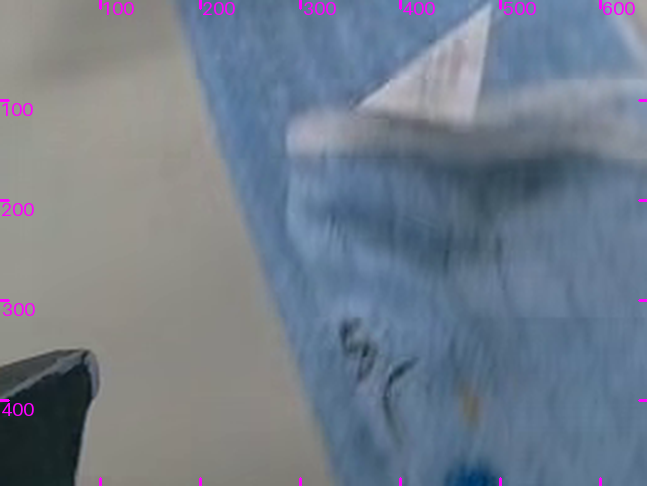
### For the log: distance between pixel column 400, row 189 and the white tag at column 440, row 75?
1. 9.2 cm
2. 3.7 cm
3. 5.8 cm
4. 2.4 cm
2. 3.7 cm

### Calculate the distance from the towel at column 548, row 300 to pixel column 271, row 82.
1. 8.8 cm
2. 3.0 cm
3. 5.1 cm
1. 8.8 cm

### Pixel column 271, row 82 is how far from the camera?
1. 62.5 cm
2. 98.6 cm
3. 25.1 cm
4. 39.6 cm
3. 25.1 cm

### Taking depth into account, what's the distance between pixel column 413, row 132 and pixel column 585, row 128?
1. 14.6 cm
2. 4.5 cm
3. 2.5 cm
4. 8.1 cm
2. 4.5 cm

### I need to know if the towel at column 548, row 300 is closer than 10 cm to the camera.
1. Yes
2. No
2. No

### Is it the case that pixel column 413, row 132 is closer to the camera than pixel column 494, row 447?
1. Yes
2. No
2. No

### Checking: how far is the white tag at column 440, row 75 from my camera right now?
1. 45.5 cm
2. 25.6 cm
2. 25.6 cm

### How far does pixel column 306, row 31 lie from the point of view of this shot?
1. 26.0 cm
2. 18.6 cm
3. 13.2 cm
1. 26.0 cm

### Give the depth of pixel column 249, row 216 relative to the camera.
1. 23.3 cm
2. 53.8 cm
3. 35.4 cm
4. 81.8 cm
1. 23.3 cm

